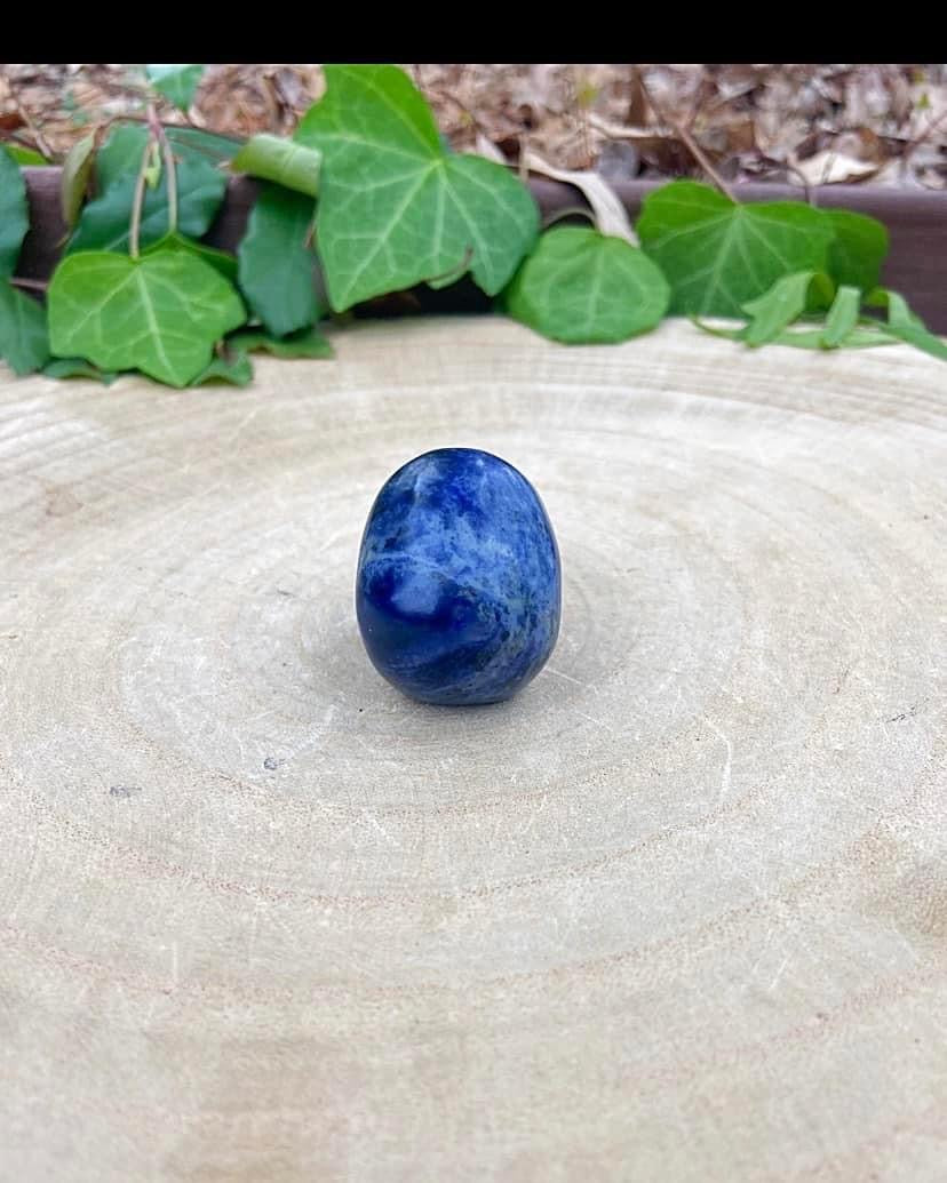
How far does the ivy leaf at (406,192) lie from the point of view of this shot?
Approximately 0.320 m.
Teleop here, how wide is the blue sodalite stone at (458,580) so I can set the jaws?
0.024 m, roughly.
